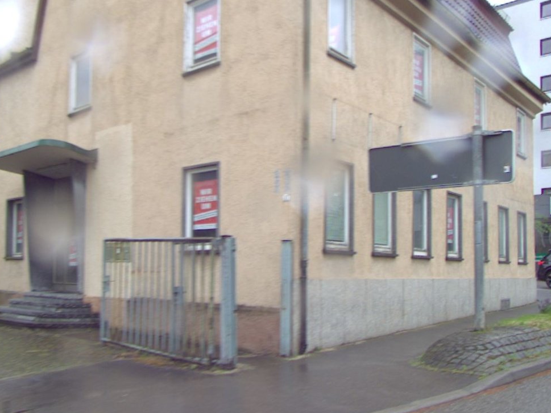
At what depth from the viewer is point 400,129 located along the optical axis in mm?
11609

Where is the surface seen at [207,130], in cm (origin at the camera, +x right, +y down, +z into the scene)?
(-121, -128, 1001)

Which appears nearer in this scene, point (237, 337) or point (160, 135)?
point (237, 337)

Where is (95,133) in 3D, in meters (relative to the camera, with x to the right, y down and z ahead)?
(-3.93, -1.55, 12.09)

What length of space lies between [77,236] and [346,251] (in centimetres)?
585

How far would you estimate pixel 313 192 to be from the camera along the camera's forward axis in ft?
29.9

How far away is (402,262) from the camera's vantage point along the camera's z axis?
1148cm

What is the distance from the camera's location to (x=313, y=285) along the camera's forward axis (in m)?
8.90

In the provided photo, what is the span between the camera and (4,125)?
1482 cm

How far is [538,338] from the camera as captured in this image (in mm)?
8490

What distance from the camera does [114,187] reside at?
1157 centimetres

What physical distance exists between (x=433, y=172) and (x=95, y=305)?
277 inches

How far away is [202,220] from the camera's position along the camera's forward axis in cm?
1014

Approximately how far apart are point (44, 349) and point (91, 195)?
4172 mm

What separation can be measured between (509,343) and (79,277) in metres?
8.35

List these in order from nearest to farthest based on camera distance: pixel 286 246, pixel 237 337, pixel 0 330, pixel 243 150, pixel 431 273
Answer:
pixel 237 337, pixel 286 246, pixel 243 150, pixel 0 330, pixel 431 273

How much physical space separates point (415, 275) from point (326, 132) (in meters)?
3.96

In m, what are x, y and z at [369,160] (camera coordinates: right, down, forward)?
(1.60, -0.75, 10.07)

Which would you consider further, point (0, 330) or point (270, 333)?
point (0, 330)

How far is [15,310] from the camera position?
465 inches

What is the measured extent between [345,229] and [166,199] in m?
3.34

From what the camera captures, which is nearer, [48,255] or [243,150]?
[243,150]

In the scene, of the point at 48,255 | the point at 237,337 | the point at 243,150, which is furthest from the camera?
the point at 48,255
